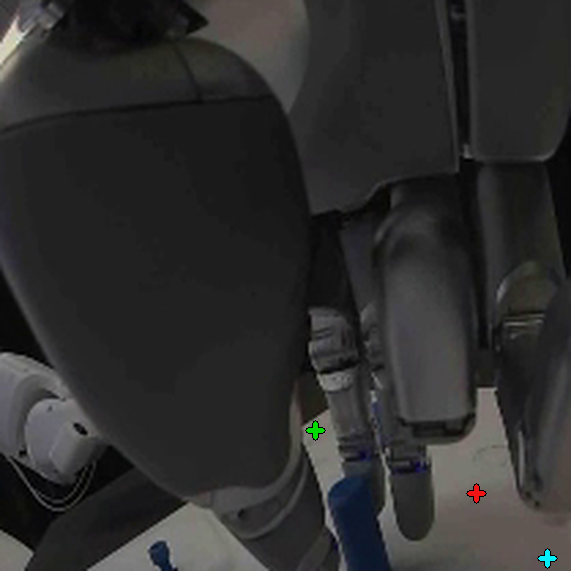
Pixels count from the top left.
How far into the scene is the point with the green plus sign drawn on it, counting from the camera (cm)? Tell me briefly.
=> Approximately 35.8 cm.
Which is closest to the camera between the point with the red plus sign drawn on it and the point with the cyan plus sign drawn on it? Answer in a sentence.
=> The point with the cyan plus sign drawn on it is nearer.
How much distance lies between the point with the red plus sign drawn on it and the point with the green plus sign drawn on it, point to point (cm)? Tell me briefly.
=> Straight line: 23.0 cm.
